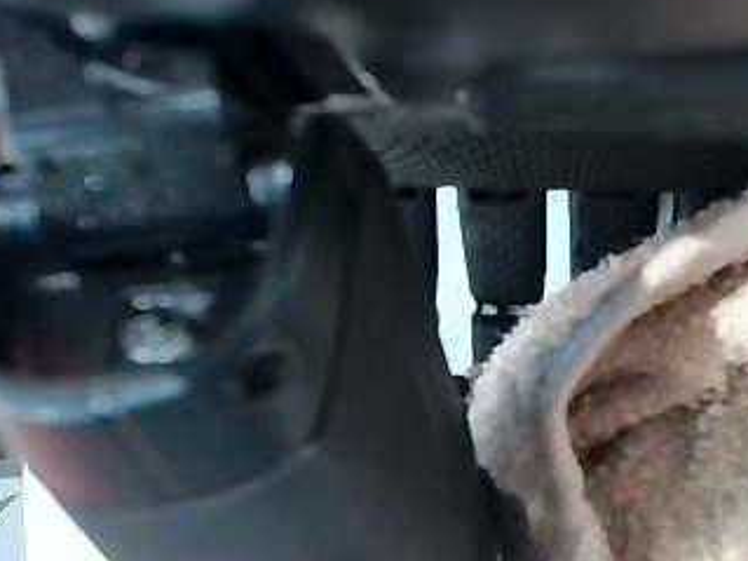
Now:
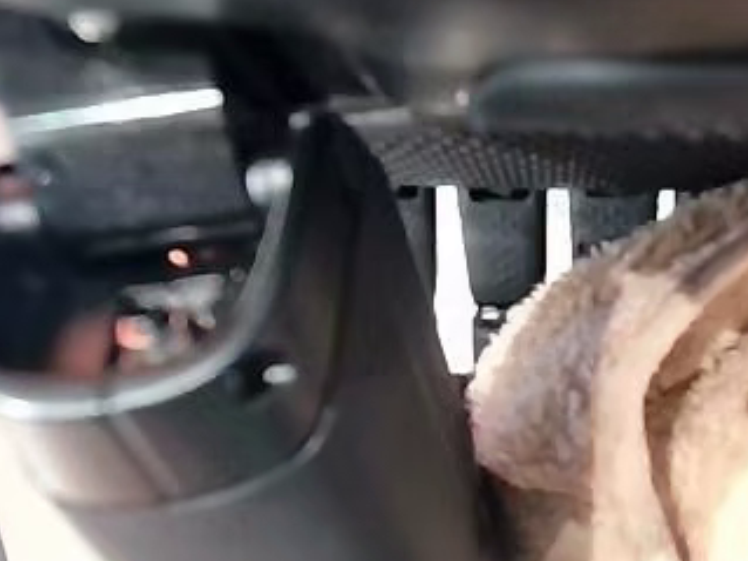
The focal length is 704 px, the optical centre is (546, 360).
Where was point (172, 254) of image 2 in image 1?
moved
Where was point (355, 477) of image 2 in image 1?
on the gripper
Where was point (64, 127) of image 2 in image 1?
moved
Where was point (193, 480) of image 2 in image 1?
on the gripper
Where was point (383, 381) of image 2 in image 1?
on the gripper
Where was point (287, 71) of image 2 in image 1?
on the gripper
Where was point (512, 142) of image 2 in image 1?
on the gripper
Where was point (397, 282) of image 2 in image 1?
on the gripper
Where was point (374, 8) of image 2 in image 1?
on the gripper
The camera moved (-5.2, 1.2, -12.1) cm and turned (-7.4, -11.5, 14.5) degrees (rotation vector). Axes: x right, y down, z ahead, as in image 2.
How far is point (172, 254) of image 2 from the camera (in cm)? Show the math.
In image 1: it moved, so can't triangulate
Depth ≈ 5.6 cm
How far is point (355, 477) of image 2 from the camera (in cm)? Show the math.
In image 1: it moves with the camera, so can't triangulate
Depth ≈ 6.2 cm
